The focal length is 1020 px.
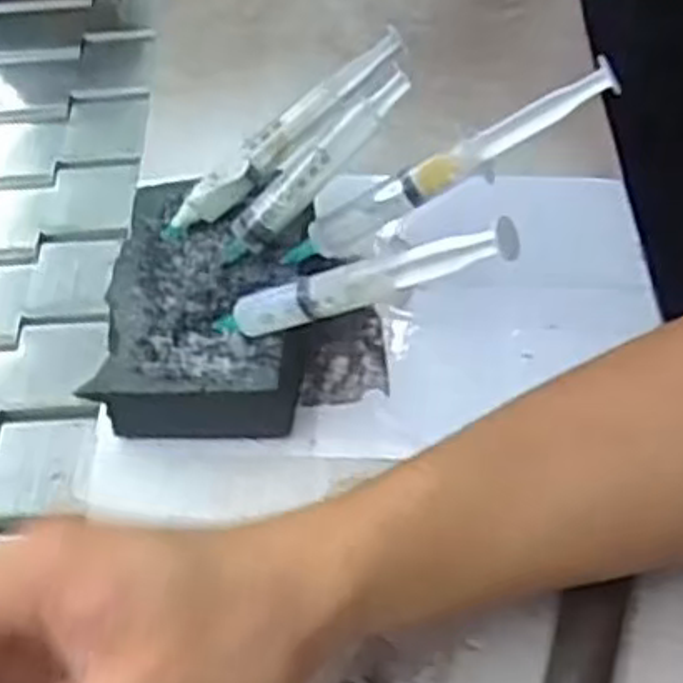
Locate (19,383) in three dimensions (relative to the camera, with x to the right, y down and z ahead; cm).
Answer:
(-16.7, 2.3, 54.1)

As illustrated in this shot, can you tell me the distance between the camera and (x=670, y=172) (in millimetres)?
707

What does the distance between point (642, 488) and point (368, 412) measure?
14.0cm

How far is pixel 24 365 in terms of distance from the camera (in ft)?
1.800

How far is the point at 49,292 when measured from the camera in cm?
58.1

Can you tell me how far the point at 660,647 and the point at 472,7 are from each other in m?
0.410

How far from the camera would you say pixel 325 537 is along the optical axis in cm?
31.5

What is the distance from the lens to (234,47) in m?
0.622

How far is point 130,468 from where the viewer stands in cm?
43.2

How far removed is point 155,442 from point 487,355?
0.490 feet

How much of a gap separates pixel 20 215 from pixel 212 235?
201 millimetres

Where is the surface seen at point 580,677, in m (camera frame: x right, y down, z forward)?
(0.083, 0.116, 0.342)

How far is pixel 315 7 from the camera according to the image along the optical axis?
25.23 inches

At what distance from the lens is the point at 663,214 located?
731 mm

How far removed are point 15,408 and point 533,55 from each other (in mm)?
347

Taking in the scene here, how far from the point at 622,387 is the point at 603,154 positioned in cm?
20.2

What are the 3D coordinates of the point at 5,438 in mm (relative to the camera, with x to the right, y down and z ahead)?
(-166, 49, 516)

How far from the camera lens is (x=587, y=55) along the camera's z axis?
594 mm
